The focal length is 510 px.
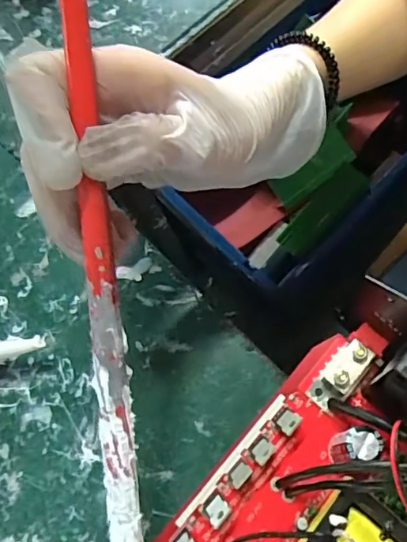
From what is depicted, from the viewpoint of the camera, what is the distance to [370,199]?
0.802 meters

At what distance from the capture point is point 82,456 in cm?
25.1

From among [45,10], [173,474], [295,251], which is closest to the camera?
[173,474]

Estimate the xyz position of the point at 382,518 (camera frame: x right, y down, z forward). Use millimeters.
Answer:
(72, 99, 199)

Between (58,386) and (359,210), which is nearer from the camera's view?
(58,386)

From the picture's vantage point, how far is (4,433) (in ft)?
0.846

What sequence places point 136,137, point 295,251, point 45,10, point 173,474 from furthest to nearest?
point 295,251 > point 45,10 > point 173,474 > point 136,137

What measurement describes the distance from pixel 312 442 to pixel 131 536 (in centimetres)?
9.0

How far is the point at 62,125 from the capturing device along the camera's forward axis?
0.173 metres

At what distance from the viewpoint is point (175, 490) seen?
242 mm

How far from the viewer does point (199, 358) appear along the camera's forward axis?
260 millimetres

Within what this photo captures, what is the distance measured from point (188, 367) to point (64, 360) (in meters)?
0.062

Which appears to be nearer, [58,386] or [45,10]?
[58,386]

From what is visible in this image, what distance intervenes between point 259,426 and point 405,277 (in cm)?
28.9

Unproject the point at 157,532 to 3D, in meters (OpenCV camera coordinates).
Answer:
(-0.018, 0.116, 0.235)

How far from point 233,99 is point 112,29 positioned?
0.150m

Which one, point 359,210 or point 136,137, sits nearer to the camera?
point 136,137

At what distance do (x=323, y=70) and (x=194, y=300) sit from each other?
0.141 m

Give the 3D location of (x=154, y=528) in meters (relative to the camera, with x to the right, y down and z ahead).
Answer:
(-0.020, 0.115, 0.237)

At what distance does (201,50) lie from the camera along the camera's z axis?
331 mm

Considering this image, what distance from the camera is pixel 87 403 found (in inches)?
10.20

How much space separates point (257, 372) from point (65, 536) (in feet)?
0.367

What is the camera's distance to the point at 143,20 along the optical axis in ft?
1.057
